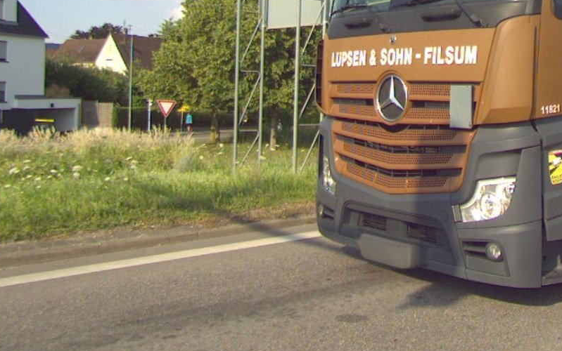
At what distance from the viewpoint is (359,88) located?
18.6 feet

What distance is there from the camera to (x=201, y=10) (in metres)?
34.0

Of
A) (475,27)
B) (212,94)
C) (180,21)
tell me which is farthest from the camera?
(180,21)

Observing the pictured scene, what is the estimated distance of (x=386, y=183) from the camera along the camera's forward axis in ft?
18.0

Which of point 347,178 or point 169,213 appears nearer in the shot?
point 347,178

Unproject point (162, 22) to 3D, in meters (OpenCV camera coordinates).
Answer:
(-6.57, -8.25, 39.38)

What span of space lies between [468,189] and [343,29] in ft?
6.11

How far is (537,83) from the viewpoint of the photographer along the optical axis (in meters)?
4.52

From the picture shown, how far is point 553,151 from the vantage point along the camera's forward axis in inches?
183

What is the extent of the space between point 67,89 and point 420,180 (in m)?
62.2

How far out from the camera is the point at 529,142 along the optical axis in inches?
178

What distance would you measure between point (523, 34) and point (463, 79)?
0.53m

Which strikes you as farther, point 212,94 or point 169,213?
point 212,94

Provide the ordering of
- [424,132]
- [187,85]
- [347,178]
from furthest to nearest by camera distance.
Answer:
[187,85] > [347,178] > [424,132]

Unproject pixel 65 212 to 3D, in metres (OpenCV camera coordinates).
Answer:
(-2.17, 0.34, 7.49)

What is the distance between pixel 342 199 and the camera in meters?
6.00

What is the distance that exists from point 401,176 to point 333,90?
1102 millimetres

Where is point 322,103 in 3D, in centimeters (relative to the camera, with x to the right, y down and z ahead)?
(37, -61, 619)

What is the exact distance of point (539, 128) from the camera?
4.56m

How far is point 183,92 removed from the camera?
32.8m

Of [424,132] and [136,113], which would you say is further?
[136,113]

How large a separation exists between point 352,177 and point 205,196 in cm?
310

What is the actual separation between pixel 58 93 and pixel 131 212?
2188 inches
